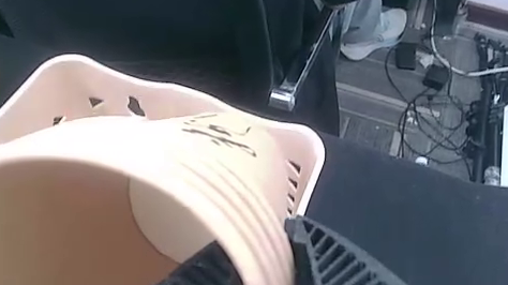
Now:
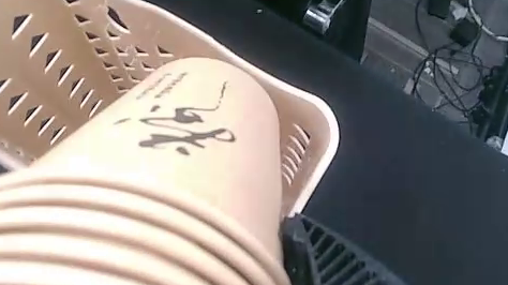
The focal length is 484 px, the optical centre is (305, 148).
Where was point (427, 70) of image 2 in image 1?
[409, 119]
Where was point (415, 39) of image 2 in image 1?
[391, 93]
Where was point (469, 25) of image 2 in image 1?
[439, 69]
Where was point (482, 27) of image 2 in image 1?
[452, 68]
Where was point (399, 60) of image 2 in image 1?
[381, 117]
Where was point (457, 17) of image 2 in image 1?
[425, 65]
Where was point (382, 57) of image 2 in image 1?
[364, 117]
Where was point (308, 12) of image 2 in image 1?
[272, 95]
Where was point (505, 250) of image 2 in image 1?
[505, 274]
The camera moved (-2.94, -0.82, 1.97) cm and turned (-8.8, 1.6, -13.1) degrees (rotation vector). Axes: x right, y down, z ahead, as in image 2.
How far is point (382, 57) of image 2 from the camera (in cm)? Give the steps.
Match in image 1: (364, 117)
Lens distortion: small
With the camera's turn undone = (364, 117) rotated by (8.8, -1.6, 13.1) degrees = (366, 55)
Shift in x = 366 - 382 = -16 px
Pixels from centre = 366 - 305 = 61 px
Depth = (focal length * move right - pixels from centre * move ahead) / shift = (484 * (-2.94) - 61 * 1.97) / (-16) = (-1422.96 - 120.17) / (-16) = -1543.13 / (-16) = 96.4 cm
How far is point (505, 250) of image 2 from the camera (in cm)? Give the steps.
Match in image 1: (505, 274)
Lens distortion: small
With the camera's turn undone = (505, 274) rotated by (8.8, -1.6, 13.1) degrees = (459, 235)
Shift in x = 459 - 505 = -46 px
Pixels from centre = 459 - 305 = 154 px
Depth = (focal length * move right - pixels from centre * move ahead) / shift = (484 * (-2.94) - 154 * 1.97) / (-46) = (-1422.96 - 303.38) / (-46) = -1726.34 / (-46) = 37.5 cm
